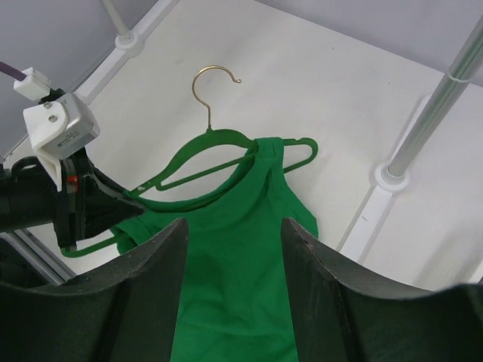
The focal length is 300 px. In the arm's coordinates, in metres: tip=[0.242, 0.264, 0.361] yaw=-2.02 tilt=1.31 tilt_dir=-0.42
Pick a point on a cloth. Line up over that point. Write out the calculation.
Cloth: at (234, 314)
Where the gripper would land: (259, 286)
Offset right in the image ≈ -0.037 m
Offset up in the image ≈ -0.038 m
Image right, in the arm's axes = (cos(yaw), sin(yaw)) = (cos(-2.02), sin(-2.02)) = (-0.434, -0.901)
Image up, in the arm's axes = (-sin(yaw), cos(yaw)) = (0.901, -0.434)
Move = offset right × image right + offset up × image up = -0.037 × (-0.434, -0.901) + (-0.038) × (0.901, -0.434) = (-0.018, 0.050) m
Goal = tip + move = (0.242, 0.264) + (-0.018, 0.050) = (0.224, 0.314) m
Length of the move = √((-0.018)² + 0.050²) = 0.053 m
Lined up before the move (within 0.02 m)? 0.053 ≥ 0.02, so no
